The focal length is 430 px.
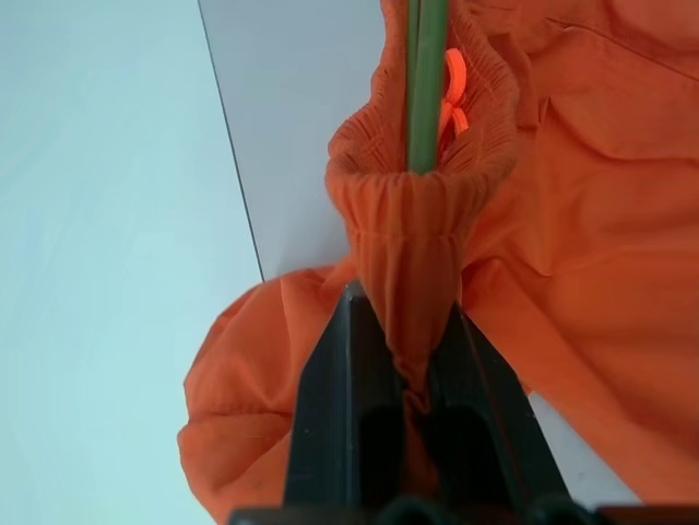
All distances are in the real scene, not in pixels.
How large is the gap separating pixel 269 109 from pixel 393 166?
26.3cm

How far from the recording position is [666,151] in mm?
187

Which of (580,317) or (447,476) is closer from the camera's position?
(447,476)

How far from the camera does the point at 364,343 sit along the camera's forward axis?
64 mm

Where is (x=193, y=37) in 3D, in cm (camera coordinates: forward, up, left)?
(35.8, 19.3, 13.0)

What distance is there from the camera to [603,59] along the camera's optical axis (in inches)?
7.66

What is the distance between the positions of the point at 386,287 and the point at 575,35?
0.656 ft

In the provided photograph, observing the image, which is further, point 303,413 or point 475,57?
point 475,57

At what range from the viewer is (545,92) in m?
0.202

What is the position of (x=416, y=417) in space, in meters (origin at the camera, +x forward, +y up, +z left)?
(0.066, -0.024, -0.011)

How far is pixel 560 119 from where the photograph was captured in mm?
200

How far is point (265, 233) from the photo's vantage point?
31.0 centimetres

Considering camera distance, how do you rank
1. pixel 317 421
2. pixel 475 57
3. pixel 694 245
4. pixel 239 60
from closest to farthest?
pixel 317 421 < pixel 475 57 < pixel 694 245 < pixel 239 60

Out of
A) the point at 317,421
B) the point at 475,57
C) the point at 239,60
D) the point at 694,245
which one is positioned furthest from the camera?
the point at 239,60

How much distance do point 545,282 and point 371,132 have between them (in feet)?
0.500

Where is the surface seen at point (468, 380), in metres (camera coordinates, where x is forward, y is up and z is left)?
(0.062, -0.017, -0.017)

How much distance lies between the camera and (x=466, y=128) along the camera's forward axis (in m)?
0.085

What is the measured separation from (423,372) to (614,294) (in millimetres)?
164

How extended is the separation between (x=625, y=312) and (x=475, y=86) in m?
0.150

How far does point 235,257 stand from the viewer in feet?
1.079

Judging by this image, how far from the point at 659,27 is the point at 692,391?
15.8 cm

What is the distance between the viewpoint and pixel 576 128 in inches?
7.75

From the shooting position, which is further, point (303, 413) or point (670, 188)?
point (670, 188)
